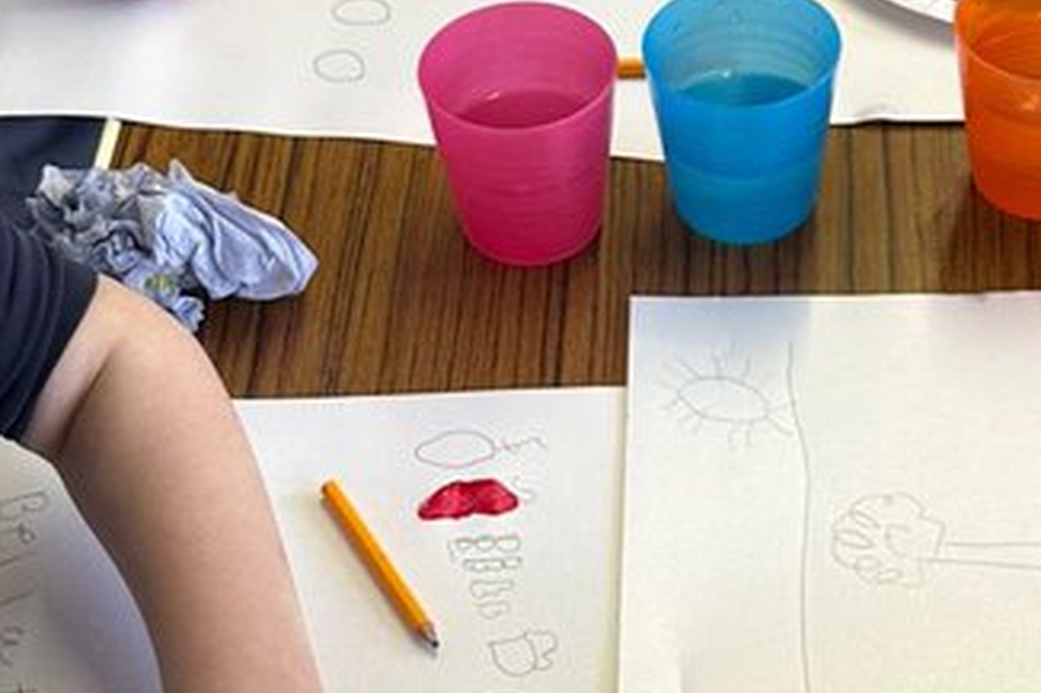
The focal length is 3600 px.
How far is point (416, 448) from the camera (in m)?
1.331
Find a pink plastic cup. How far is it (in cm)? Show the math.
Position in the image: (525, 126)
Endpoints: (512, 4), (534, 266)
Apparent size = sqrt((534 - 512)**2 + (266 - 4)**2) = 263 px
Physical size ~ 10.2 cm
Distance = focal length * physical size / apparent size = 3600 * 10.2 / 263 = 139.6 cm
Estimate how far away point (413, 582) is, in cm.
128.7
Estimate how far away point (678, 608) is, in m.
1.270
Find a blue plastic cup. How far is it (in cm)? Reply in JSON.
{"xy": [742, 106], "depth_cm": 135.5}
